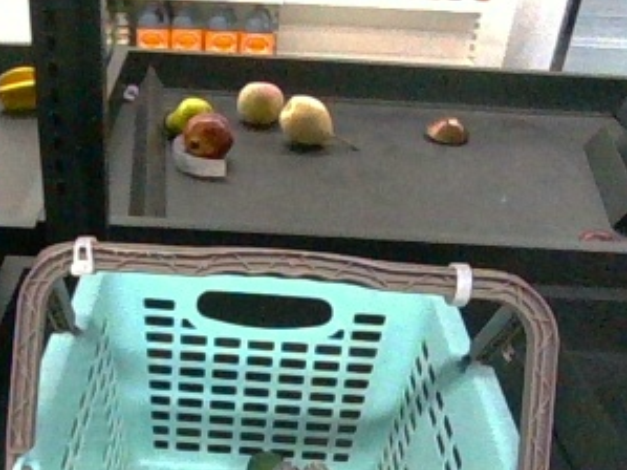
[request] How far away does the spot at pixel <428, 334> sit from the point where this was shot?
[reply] About 64 centimeters from the camera.
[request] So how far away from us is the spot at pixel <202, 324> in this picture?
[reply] Around 67 centimeters.
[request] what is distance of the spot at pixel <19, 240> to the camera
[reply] Around 96 centimeters.
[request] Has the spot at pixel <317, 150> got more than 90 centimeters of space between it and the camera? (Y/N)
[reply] Y
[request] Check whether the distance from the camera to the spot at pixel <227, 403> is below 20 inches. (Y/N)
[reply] N
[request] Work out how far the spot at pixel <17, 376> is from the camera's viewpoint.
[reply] Approximately 43 centimeters.
